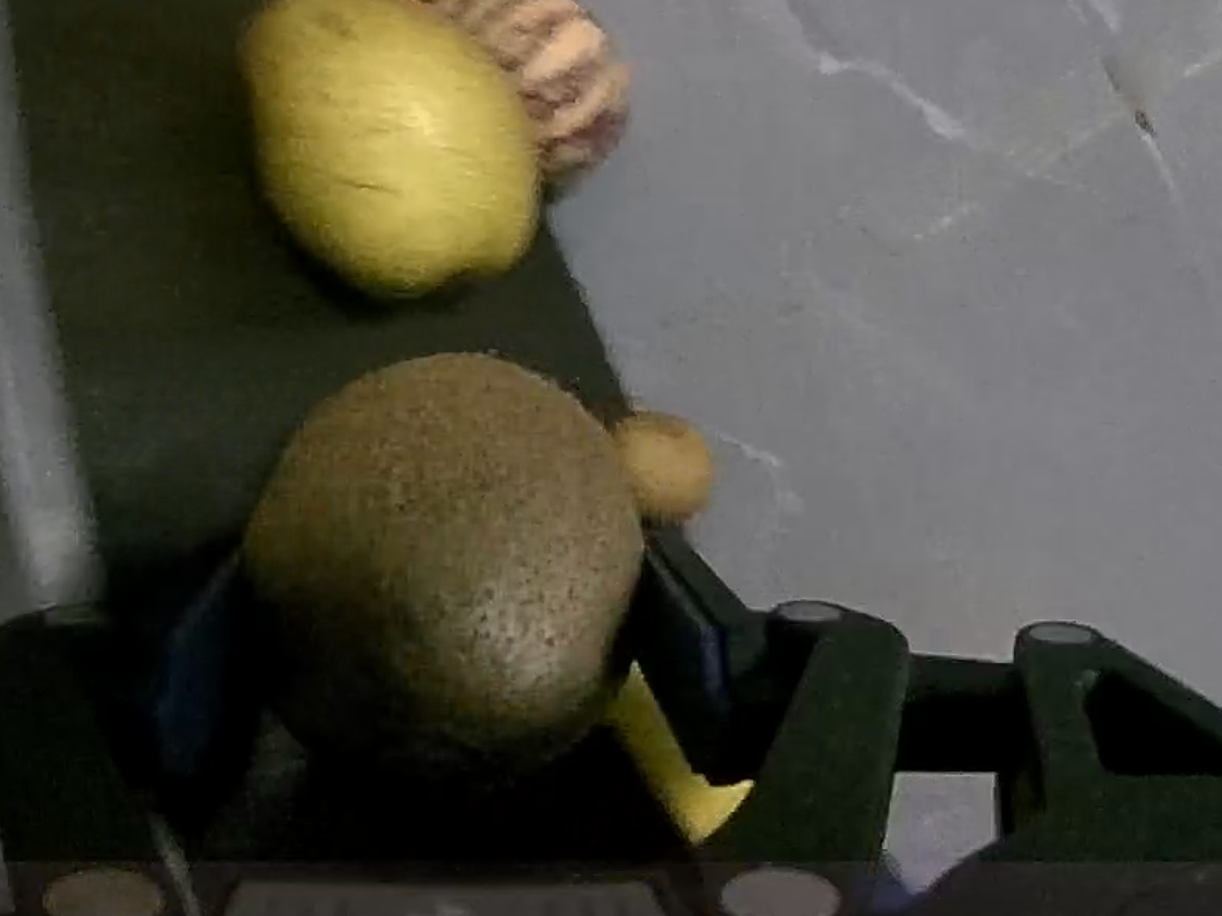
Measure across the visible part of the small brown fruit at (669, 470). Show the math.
Physical span ~ 2.6 cm
Edges: (648, 411), (687, 521)
Apparent span = sqrt((687 - 648)**2 + (521 - 411)**2) = 117 px
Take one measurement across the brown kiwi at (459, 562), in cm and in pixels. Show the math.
Physical span ~ 4.7 cm
Edges: (258, 502), (627, 613)
Apparent span = sqrt((627 - 258)**2 + (613 - 502)**2) = 385 px
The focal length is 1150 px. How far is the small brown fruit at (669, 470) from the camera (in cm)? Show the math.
Depth = focal length * physical span / apparent span = 1150 * 2.6 / 117 = 25.6 cm
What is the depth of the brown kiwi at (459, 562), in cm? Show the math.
Depth = focal length * physical span / apparent span = 1150 * 4.7 / 385 = 14.0 cm
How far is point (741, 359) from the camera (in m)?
0.26
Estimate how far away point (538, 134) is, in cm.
24.8
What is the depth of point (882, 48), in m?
0.23
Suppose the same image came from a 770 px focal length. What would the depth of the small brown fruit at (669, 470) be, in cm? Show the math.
Depth = focal length * physical span / apparent span = 770 * 2.6 / 117 = 17.1 cm
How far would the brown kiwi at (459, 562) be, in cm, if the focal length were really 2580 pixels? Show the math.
Depth = focal length * physical span / apparent span = 2580 * 4.7 / 385 = 31.5 cm
